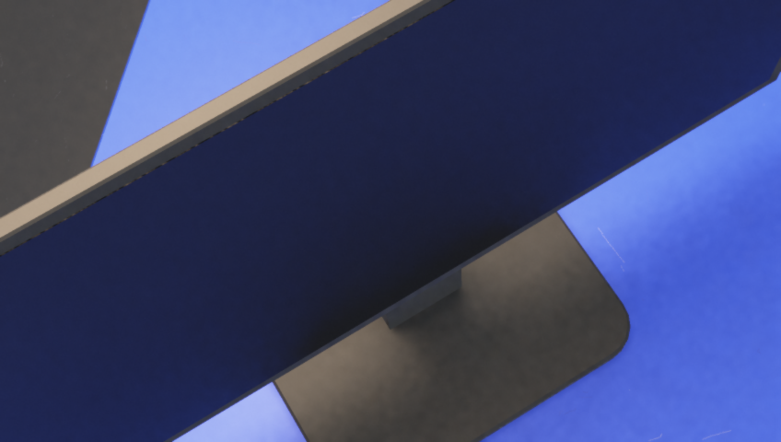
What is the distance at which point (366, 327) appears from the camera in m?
0.77

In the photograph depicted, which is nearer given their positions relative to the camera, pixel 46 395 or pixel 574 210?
pixel 46 395

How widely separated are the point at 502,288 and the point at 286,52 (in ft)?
0.78

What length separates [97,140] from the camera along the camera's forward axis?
127.4 centimetres

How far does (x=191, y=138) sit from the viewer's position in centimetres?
40.6

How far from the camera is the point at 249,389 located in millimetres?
679

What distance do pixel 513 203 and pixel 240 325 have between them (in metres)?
0.17

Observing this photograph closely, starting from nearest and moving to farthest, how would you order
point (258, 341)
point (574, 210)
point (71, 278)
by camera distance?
point (71, 278) → point (258, 341) → point (574, 210)

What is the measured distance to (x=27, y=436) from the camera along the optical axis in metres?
0.55

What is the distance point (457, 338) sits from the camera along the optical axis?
2.514 feet

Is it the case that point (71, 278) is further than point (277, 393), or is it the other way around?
point (277, 393)

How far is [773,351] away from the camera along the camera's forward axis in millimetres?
760

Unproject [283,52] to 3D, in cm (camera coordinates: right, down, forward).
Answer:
(-7.8, -12.3, 86.1)

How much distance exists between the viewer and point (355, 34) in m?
0.41

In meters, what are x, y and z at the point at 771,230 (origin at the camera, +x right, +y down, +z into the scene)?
(0.253, 0.006, 0.788)

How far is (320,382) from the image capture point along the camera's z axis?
0.76m

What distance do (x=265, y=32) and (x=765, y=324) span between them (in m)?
0.40

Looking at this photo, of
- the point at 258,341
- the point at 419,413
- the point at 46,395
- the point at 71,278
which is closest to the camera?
the point at 71,278

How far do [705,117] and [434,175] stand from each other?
0.24 m

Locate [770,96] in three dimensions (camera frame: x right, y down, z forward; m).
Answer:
(0.263, -0.087, 0.823)

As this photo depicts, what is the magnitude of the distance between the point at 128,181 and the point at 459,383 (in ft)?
1.28

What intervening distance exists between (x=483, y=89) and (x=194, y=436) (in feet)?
1.20

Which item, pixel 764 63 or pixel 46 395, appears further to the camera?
pixel 764 63
